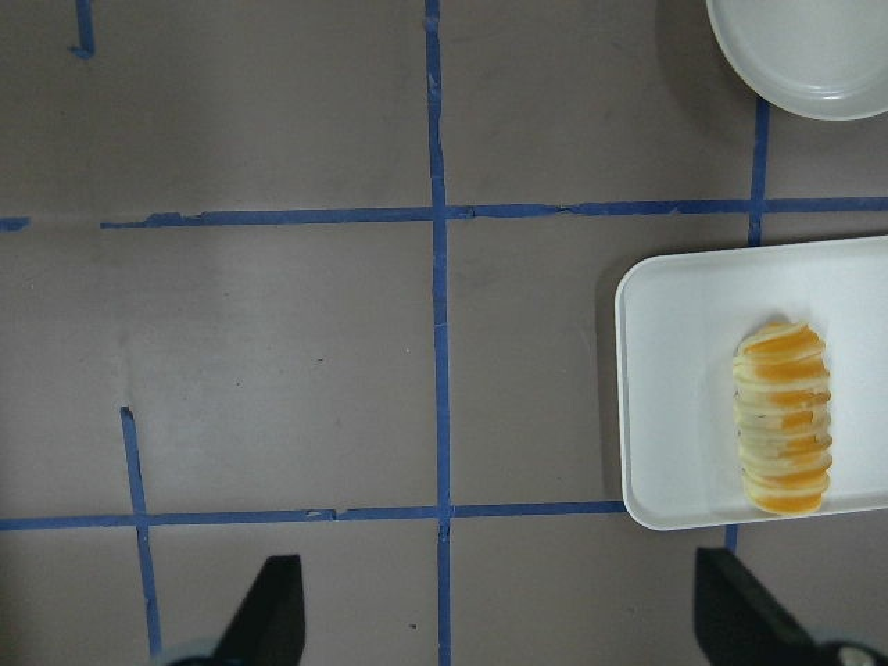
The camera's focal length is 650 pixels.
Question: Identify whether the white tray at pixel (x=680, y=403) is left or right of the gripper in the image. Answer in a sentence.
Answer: With the gripper as reference, the white tray at pixel (x=680, y=403) sits to the right.

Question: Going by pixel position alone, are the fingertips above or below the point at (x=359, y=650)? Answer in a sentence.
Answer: The fingertips appear above the point at (x=359, y=650) in the shot.

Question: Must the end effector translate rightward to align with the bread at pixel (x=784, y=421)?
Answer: yep

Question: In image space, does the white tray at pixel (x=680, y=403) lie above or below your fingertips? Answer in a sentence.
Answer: The white tray at pixel (x=680, y=403) appears above the fingertips in the photo.

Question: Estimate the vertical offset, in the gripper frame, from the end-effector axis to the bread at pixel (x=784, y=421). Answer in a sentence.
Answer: The gripper's vertical error to the bread at pixel (x=784, y=421), expressed in its own frame, is 41 millimeters down.

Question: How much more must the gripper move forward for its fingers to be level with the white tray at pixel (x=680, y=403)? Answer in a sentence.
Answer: Projected onto the approach axis, the distance from the fingertips to the white tray at pixel (x=680, y=403) comes to 347 millimeters.

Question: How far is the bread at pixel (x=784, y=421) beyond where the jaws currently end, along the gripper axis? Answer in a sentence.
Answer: In the pointing direction, the distance still to close between the jaws and the bread at pixel (x=784, y=421) is 308 millimeters.

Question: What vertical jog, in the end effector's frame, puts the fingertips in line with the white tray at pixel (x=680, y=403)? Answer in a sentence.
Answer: The up/down offset of the white tray at pixel (x=680, y=403) from the tool axis, in gripper coordinates, is 36 millimeters down.

